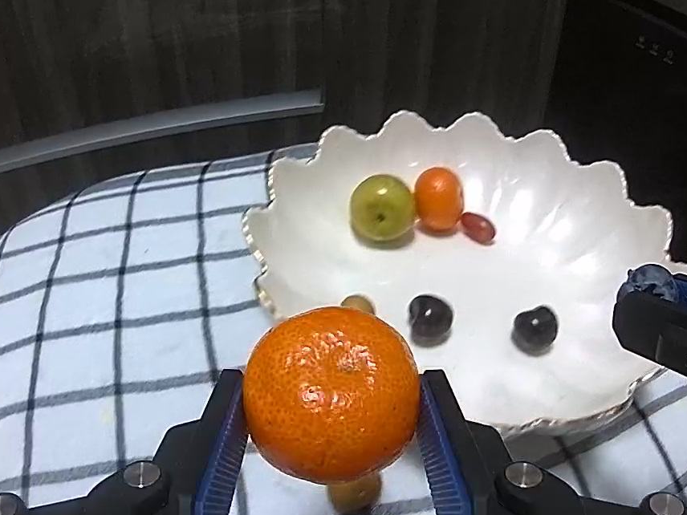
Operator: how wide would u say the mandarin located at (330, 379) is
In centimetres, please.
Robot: I'd estimate 4.1 centimetres.
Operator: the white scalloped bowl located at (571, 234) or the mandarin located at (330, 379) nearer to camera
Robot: the mandarin
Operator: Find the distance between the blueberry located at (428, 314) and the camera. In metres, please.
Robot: That's 0.283 metres.
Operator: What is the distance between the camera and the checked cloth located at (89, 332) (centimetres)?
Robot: Depth: 29.8 centimetres.
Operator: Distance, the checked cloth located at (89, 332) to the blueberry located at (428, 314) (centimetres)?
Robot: About 21.8 centimetres, straight-line.
